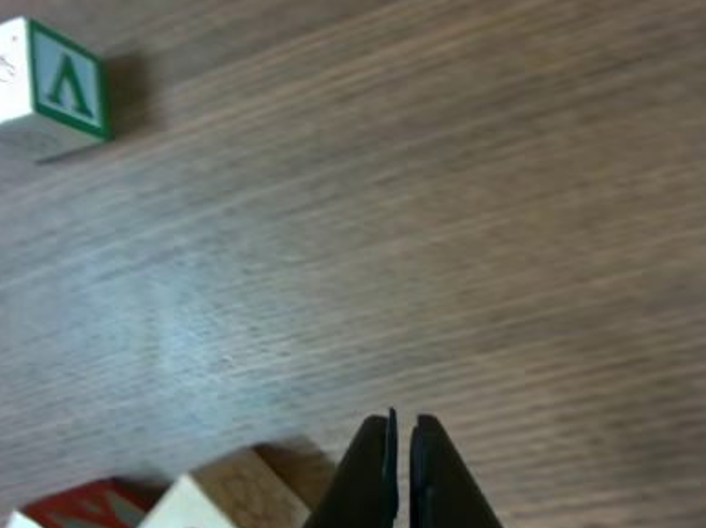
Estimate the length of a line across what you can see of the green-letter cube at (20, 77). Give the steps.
Physical size: about 4.2 cm
Edge pixels: (14, 19), (29, 159)
Size in pixels = sqrt((29 - 14)^2 + (159 - 19)^2) = 141 px
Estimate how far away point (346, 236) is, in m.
0.164
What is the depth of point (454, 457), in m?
0.076
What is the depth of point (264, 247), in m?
0.169
